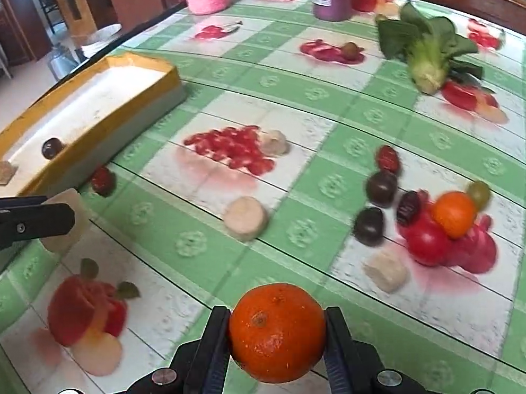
**Question:** If an ultrasonic sensor beside the lens pinged both, which echo would return last: the dark fruit located at (368, 228) or the orange located at (276, 326)?
A. the orange
B. the dark fruit
**Answer:** B.

**Question:** Sweeping your eyes across this photo in one direction, from which side, left or right, should you start so that the dark fruit located at (368, 228) is seen before the orange located at (276, 326)?
A. left
B. right
**Answer:** B.

**Question:** Starting above the orange located at (276, 326), does the gripper need to move right in the image to reach the dark fruit located at (368, 228)?
A. yes
B. no
**Answer:** A.

**Question:** Suppose the lens is sharp at the distance of the orange located at (276, 326). Is the dark fruit located at (368, 228) blurry from being behind the focus or in front of the focus?
A. behind the focus
B. in front of the focus
**Answer:** A.

